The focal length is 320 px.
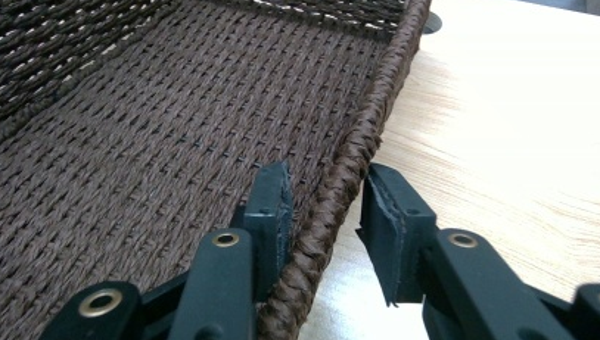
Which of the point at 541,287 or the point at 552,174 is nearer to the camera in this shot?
the point at 541,287

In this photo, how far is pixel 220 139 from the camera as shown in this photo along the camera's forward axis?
23.0cm

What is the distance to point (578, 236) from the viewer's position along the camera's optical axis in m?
0.201

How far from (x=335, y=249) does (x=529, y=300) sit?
0.147 m

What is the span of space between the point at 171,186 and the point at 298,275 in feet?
0.516

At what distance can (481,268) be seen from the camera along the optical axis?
0.200 ft

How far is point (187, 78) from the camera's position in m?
0.267

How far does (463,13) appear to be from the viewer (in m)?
0.335

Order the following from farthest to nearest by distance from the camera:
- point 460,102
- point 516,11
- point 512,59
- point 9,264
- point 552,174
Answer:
point 516,11 → point 512,59 → point 460,102 → point 552,174 → point 9,264

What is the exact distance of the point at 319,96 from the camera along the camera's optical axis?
250mm

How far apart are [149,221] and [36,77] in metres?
0.151

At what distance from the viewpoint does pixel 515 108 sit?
26.2 centimetres

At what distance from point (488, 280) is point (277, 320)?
44 mm

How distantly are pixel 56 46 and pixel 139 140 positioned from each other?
0.101 metres

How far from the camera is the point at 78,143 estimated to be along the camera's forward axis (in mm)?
232

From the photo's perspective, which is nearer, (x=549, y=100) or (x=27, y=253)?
(x=27, y=253)

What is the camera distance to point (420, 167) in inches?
9.11

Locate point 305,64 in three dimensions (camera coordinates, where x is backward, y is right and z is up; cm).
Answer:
(-27.2, 0.5, 9.0)

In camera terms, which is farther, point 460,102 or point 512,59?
point 512,59

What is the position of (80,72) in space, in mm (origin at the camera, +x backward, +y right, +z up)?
(-264, -183, 81)

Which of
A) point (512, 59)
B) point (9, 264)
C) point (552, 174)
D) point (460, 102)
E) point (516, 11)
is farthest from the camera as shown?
point (516, 11)

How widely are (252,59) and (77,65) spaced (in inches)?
5.68

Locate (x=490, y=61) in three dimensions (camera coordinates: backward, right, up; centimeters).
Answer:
(-29.4, 17.6, 10.1)
